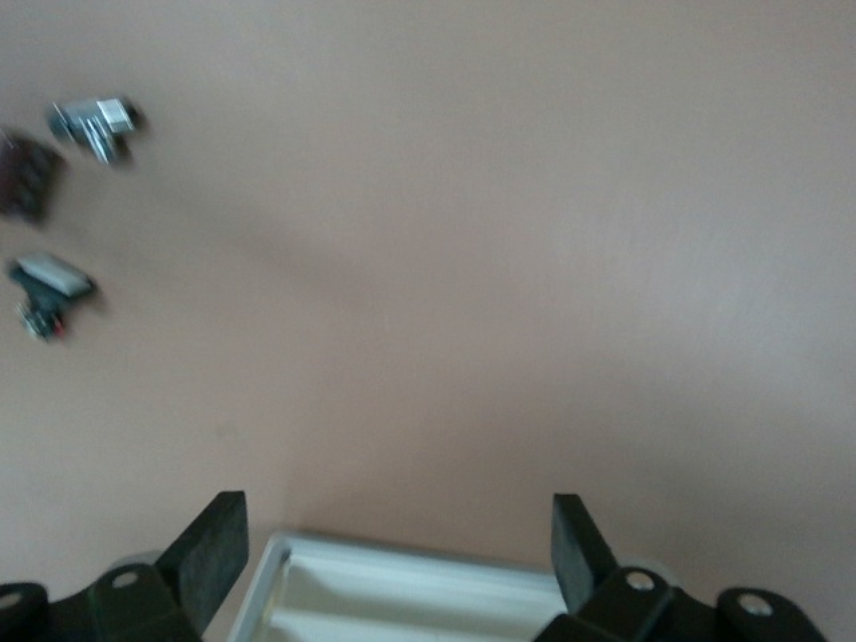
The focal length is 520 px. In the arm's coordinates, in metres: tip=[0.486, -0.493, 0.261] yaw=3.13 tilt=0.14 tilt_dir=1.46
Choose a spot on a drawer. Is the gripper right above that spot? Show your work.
Drawer: pixel (401, 590)
Where the gripper would land: (423, 327)
Gap right in the image: about -0.024 m
Gap up in the image: about -0.234 m
Image right, in the arm's axes = (cos(yaw), sin(yaw)) = (cos(3.13), sin(3.13)) = (-1.000, 0.012)
Image up, in the arm's axes = (-sin(yaw), cos(yaw)) = (-0.012, -1.000)
Move = gap right * image right + gap up * image up = -0.024 * (-1.000, 0.012) + (-0.234) * (-0.012, -1.000) = (0.027, 0.234) m
Goal = tip + move = (0.486, -0.493) + (0.027, 0.234) = (0.513, -0.259) m
Length of the move = sqrt(0.027^2 + 0.234^2) = 0.236 m
Lined up (within 0.02 m)? 0.236 >= 0.02, so no
